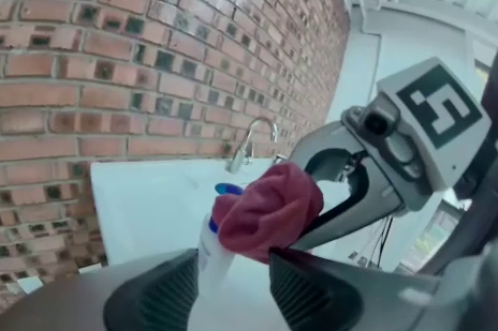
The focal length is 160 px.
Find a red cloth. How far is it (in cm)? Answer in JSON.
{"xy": [276, 207], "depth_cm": 9.7}
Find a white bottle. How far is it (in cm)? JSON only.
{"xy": [214, 260], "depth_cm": 17.7}
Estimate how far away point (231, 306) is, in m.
0.205
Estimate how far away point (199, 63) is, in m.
0.433
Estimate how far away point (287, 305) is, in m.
0.071
